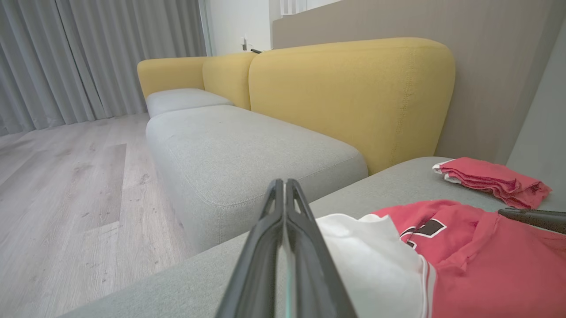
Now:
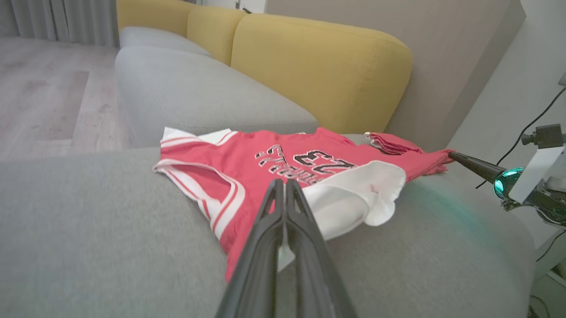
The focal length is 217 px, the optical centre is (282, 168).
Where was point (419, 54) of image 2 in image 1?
[460, 48]
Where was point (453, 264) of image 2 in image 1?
out of view
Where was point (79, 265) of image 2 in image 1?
out of view
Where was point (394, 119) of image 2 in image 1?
[447, 126]
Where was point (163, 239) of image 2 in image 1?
out of view
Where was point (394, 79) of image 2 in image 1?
[439, 84]
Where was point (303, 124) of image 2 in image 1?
[346, 162]
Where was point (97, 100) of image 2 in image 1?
[137, 172]
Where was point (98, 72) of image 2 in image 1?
[134, 142]
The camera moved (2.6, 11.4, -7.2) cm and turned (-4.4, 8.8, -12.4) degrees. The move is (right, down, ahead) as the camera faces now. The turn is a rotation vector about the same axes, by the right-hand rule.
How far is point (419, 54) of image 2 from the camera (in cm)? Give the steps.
In image 1: (460, 48)
Lens distortion: too large to triangulate
Estimated depth: about 83.2 cm
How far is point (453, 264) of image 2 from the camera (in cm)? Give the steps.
In image 1: out of view, so can't triangulate
Estimated depth: about 27.1 cm
